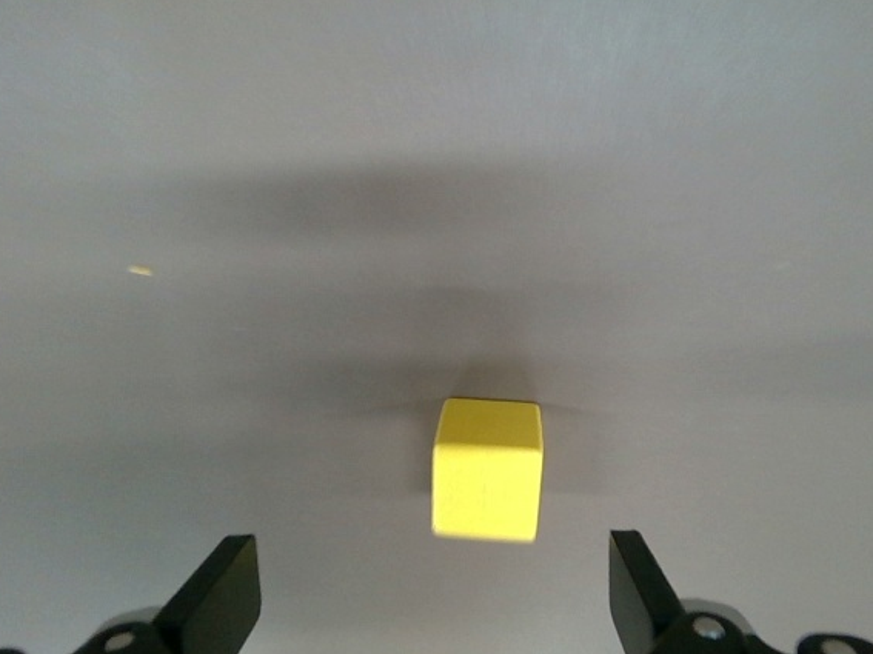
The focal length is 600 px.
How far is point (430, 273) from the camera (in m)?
0.29
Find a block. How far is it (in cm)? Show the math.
Location: (487, 470)
Edge pixels: (483, 539), (491, 399)
Size in the image = √((491 − 483)² + (539 − 399)²) = 140 px
True size ≈ 6.7 cm
Distance = focal length × true size ÷ size in the image = 600 × 6.7 ÷ 140 = 28.7 cm
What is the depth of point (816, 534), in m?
0.32
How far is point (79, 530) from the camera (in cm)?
35.5
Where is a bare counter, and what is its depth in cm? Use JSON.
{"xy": [749, 185], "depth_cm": 26.4}
